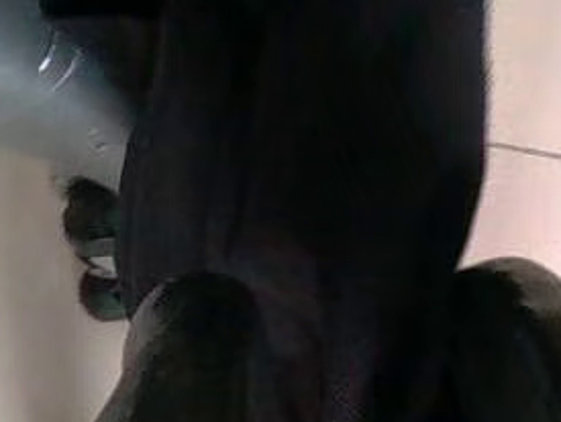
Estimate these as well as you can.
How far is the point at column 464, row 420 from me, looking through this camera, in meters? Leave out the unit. 0.089
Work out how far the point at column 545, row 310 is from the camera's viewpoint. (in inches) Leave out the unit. 3.1
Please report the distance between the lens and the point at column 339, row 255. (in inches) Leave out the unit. 3.9
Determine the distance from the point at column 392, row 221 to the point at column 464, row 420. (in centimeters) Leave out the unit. 2.5
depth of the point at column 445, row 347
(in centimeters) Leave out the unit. 9.2
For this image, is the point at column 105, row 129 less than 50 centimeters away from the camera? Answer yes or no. yes
